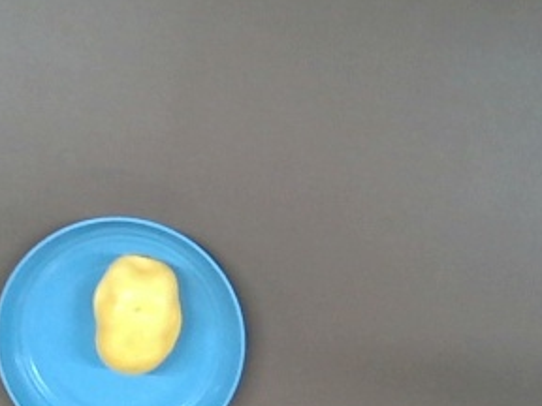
Moving sideways, through which edge could the potato leave the frame after the shorter trip: left or right?
a) right b) left
b)
Of the left or right border of the picture, which does the potato sit nearer to?
a) left b) right
a)
